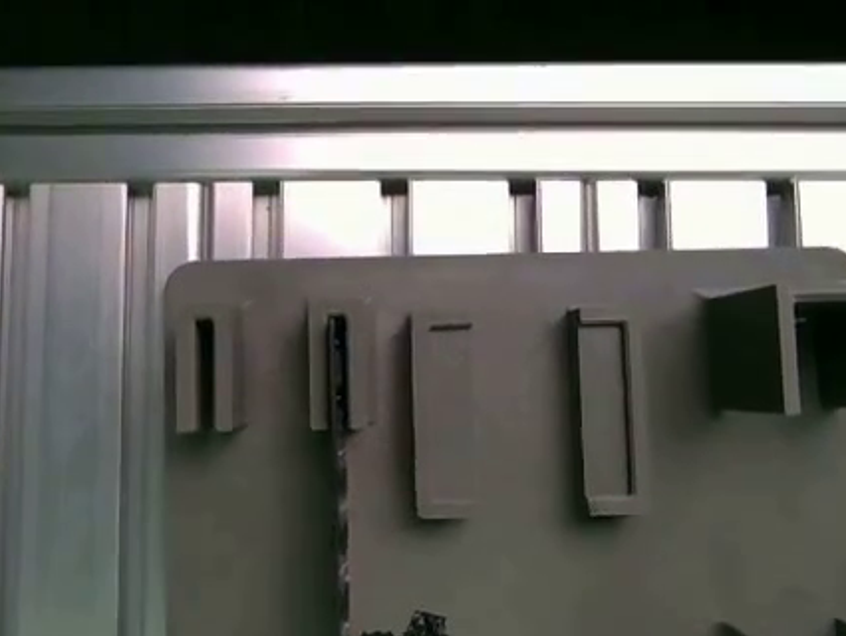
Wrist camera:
will need to grip the grey holder block near (608, 378), how wide is it
Report lengths in cm. -> About 1.9 centimeters
Report the longest visible dimension of the grey holder block near (608, 378). Report lengths in cm. -> About 5.7 centimeters
Work out how far the grey holder block near (608, 378) is from the camera's viewpoint. Report lengths in cm. -> About 22.2 centimeters
What distance is the grey holder plate near (612, 464) from the camera at? Report lengths in cm. -> About 22.0 centimeters
